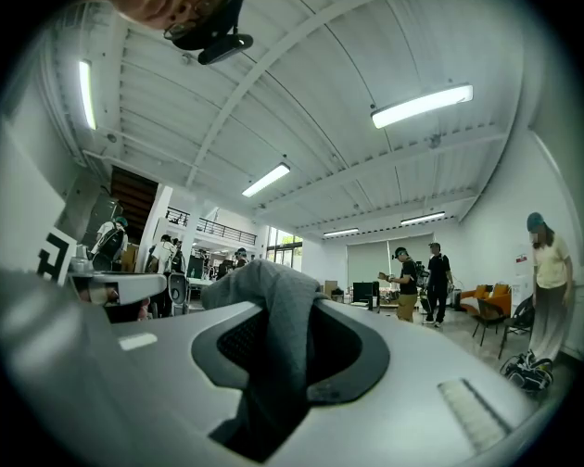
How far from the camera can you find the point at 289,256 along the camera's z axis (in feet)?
17.603

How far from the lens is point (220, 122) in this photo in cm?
129.9

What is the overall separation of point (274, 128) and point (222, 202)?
2.271 m

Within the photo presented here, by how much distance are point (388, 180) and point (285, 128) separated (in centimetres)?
203.8

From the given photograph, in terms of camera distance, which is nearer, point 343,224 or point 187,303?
point 187,303

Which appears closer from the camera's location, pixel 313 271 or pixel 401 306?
pixel 401 306

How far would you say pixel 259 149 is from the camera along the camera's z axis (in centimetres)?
189.1

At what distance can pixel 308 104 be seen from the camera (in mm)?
1213

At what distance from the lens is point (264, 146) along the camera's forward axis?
1.843m

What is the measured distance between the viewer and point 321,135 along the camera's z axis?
63.01 inches

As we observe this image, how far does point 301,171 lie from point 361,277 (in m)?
4.133

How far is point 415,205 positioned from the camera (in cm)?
267.4

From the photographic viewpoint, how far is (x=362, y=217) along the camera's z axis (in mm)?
3581

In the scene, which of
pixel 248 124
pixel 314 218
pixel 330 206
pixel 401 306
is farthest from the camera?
pixel 314 218

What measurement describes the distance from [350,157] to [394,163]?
0.656 meters

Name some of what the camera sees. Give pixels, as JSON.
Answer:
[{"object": "dark grey cloth", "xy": [272, 347]}]

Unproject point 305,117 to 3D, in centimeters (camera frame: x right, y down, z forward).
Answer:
(15.6, -137.1, 137.1)

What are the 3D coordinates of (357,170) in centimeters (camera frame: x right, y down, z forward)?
(103.5, -100.7, 199.8)
